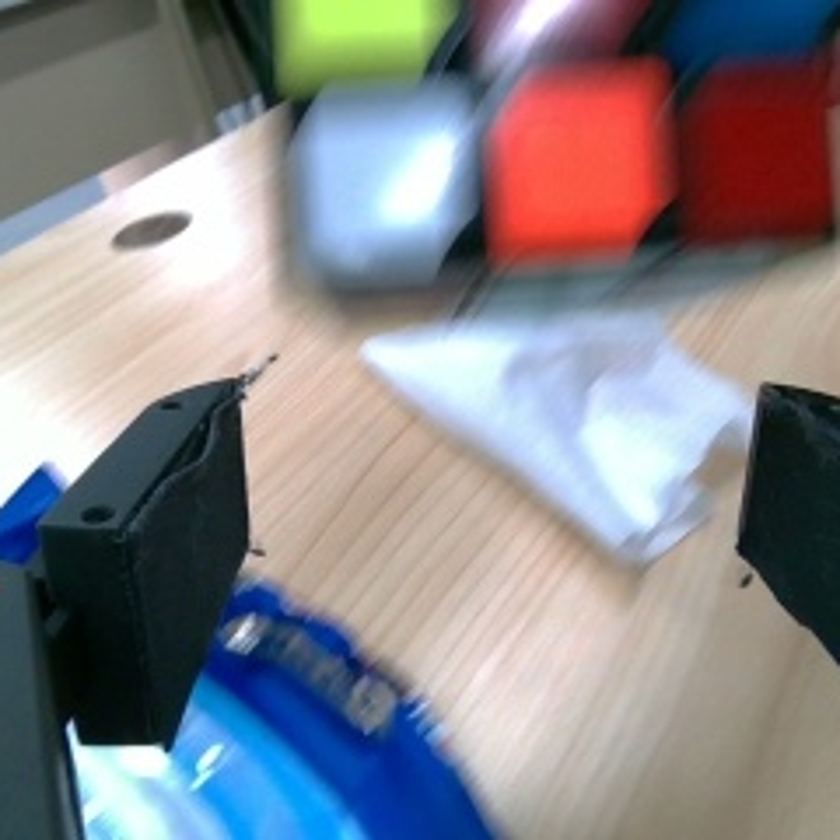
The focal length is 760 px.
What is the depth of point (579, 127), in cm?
10.2
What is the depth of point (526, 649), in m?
0.194
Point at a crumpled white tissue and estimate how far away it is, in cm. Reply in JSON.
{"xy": [589, 421], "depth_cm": 25.5}
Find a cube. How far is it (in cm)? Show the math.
Pixel: (572, 159)
Opposite edges: (489, 168), (674, 156)
Apparent span = sqrt((674 - 489)^2 + (168 - 156)^2) = 185 px
Actual span ≈ 2.5 cm
Depth = focal length * actual span / apparent span = 760 * 2.5 / 185 = 10.3 cm
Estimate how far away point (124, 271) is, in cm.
42.0
